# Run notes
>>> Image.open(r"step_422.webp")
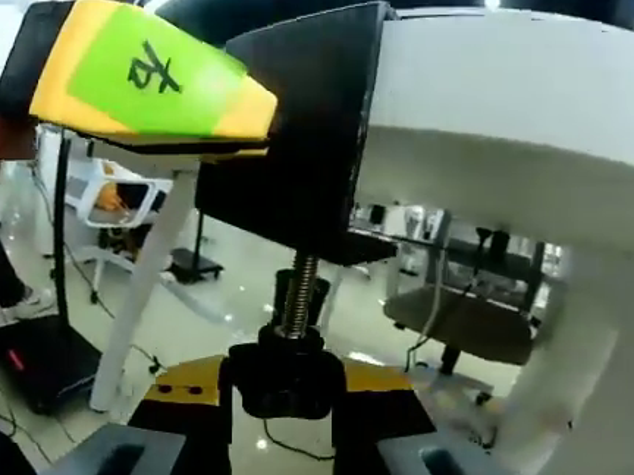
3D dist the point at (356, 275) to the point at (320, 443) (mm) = 2128
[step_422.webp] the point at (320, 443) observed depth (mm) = 771
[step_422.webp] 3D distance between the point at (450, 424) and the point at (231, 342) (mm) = 948
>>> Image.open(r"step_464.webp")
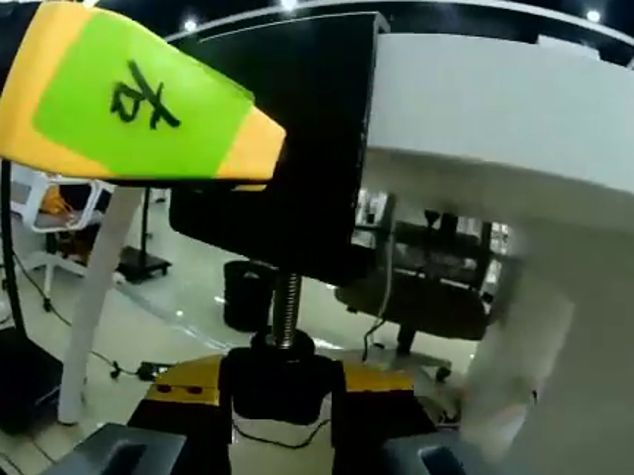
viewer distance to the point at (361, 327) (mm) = 1640
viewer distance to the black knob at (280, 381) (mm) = 89
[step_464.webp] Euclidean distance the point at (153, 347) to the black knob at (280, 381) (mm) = 1208
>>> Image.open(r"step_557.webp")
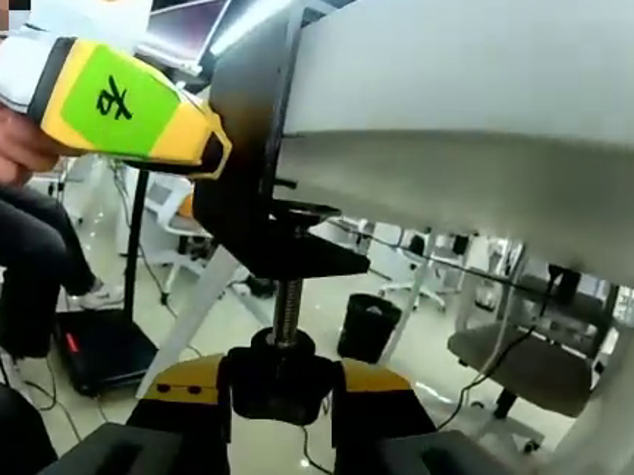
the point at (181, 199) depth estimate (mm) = 1288
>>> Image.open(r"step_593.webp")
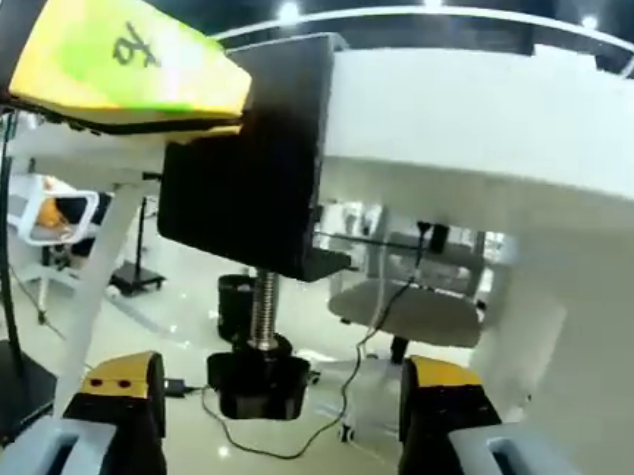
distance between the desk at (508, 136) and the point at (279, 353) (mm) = 91
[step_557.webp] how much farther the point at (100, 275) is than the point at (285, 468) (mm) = 689
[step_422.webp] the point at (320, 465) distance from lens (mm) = 681
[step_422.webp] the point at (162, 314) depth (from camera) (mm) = 1288
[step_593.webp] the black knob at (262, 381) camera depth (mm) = 94
